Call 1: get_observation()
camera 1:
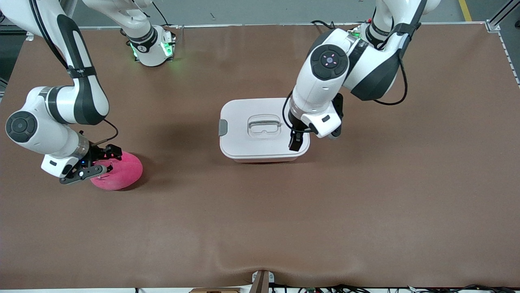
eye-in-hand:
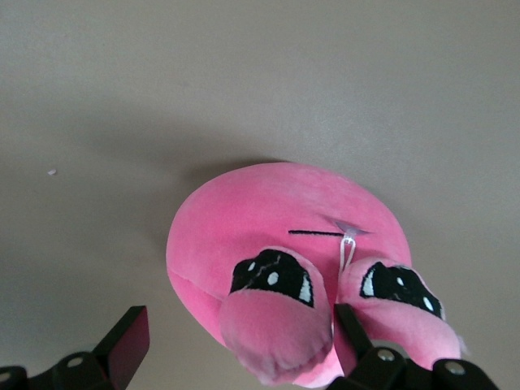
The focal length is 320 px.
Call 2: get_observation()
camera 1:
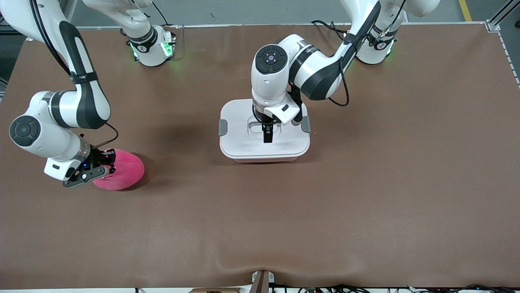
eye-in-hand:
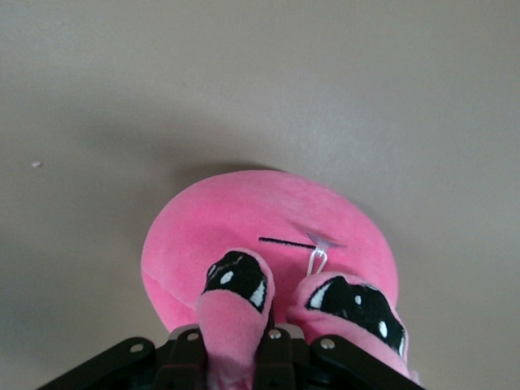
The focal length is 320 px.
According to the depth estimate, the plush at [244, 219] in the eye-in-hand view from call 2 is 19 cm from the camera.
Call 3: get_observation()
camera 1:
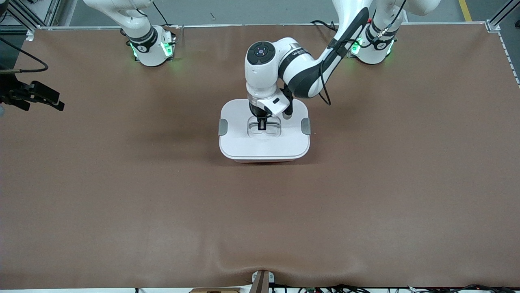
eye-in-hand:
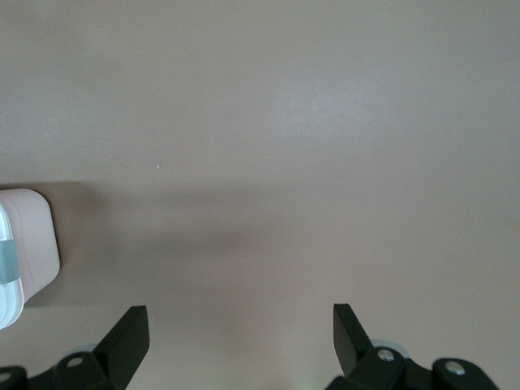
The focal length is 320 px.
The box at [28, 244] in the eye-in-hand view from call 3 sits 52 cm from the camera.
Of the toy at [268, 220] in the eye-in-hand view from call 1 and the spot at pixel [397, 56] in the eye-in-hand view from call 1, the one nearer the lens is the toy at [268, 220] in the eye-in-hand view from call 1.
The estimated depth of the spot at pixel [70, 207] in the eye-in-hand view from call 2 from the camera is 29 cm.
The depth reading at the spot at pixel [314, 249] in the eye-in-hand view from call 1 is 18 cm.
